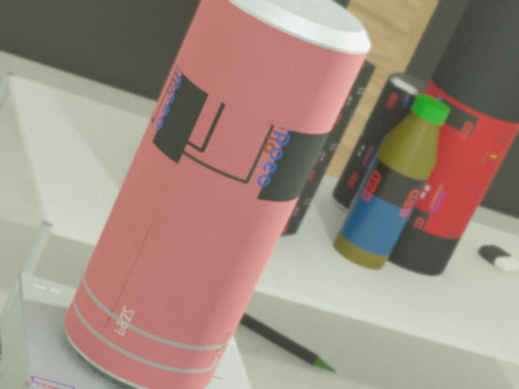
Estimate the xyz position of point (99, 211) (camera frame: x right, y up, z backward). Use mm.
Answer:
(-123, -13, -1174)

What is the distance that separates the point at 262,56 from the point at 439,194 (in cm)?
88.5

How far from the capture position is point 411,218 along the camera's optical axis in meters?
1.331

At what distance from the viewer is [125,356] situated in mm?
484

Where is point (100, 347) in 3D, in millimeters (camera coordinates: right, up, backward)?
(-50, -49, -487)

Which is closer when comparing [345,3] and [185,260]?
[185,260]

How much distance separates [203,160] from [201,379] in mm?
79

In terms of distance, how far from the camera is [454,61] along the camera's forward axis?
51.22 inches

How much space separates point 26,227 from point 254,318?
0.756 feet

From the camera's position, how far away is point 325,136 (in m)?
0.476

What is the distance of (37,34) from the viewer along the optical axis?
3.675 m

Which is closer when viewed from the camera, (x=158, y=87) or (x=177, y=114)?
(x=177, y=114)

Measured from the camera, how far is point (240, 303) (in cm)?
49.0

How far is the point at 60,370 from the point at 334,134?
79.5 cm

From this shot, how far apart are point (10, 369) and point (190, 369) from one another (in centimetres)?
6.0

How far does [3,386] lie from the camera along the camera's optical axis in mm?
502

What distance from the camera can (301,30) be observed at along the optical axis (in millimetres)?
448

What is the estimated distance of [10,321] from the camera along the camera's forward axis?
20.58 inches

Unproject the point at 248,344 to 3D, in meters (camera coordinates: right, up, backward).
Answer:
(-0.010, -0.138, -1.412)

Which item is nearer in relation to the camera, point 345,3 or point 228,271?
point 228,271
